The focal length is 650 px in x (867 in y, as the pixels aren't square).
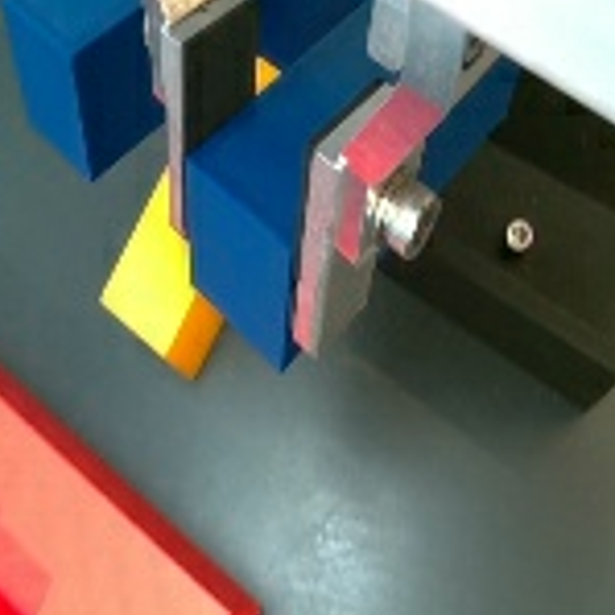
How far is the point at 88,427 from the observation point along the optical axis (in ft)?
0.972

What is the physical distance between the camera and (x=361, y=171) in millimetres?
117

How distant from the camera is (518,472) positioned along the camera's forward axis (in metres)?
0.264

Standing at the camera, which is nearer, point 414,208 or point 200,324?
point 414,208

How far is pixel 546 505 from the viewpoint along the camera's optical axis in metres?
0.260

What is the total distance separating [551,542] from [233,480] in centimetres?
12.8

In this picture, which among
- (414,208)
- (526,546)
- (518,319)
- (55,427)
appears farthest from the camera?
(55,427)

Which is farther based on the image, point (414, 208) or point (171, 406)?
point (171, 406)

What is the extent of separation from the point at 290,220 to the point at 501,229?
161mm

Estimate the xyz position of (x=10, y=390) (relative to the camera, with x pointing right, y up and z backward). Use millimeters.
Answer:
(-133, -27, -274)

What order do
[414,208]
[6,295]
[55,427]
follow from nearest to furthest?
1. [414,208]
2. [55,427]
3. [6,295]

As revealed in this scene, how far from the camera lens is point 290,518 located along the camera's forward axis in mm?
273

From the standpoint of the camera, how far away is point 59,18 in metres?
0.173

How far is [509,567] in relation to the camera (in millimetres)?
256

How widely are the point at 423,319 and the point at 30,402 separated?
180mm

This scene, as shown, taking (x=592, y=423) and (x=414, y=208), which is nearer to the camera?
(x=414, y=208)

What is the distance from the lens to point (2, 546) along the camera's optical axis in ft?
0.924

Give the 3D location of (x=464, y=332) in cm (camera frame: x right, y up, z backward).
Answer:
(6.4, -0.8, -28.0)

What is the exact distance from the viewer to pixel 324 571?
26.6cm

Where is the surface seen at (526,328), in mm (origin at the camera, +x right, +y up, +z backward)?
(76, -6, -238)

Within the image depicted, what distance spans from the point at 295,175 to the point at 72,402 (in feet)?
0.642

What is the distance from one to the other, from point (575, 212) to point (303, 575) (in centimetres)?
15.6
